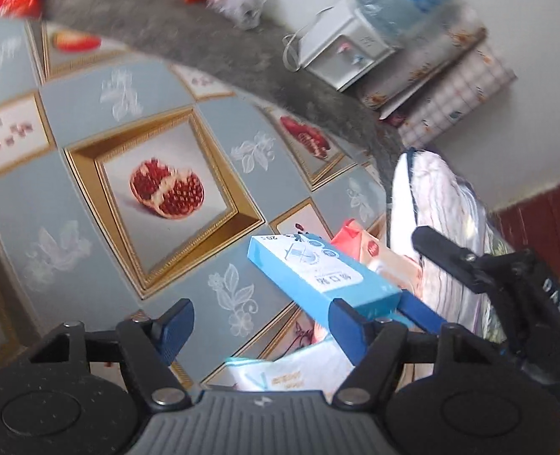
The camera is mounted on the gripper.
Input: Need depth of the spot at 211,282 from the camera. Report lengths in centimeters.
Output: 24.1 cm
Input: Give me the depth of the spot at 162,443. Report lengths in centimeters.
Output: 4.5 cm
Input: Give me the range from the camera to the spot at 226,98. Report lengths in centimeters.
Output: 31.3 cm
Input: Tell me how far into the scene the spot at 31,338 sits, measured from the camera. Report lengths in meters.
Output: 0.148 m
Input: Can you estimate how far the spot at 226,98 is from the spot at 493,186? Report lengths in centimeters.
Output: 245.9 cm
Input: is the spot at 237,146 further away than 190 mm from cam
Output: yes
